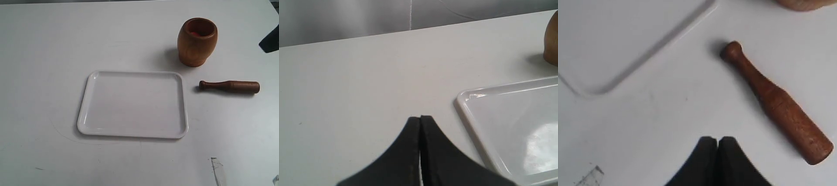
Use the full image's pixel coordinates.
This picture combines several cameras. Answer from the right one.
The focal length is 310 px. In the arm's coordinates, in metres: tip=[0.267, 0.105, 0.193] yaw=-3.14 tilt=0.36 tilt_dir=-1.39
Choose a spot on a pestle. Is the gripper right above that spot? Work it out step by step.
Pestle: pixel (777, 103)
Going straight down, the gripper lands at: (723, 121)
Gap right in the picture ≈ 0.051 m
Gap up in the picture ≈ 0.022 m
Picture right, in the arm's axes = (cos(yaw), sin(yaw)) = (cos(-3.14), sin(-3.14)) = (-1.000, -0.002)
Picture up, in the arm's axes = (-sin(yaw), cos(yaw)) = (0.002, -1.000)
Move = gap right * picture right + gap up * picture up = 0.051 * (-1.000, -0.002) + 0.022 * (0.002, -1.000) = (-0.051, -0.022) m
New position = tip + move = (0.267, 0.105) + (-0.051, -0.022) = (0.216, 0.083) m
Distance to move = sqrt((-0.051)^2 + (-0.022)^2) = 0.056 m
Lined up (within 0.02 m)? 0.056 >= 0.02, so no
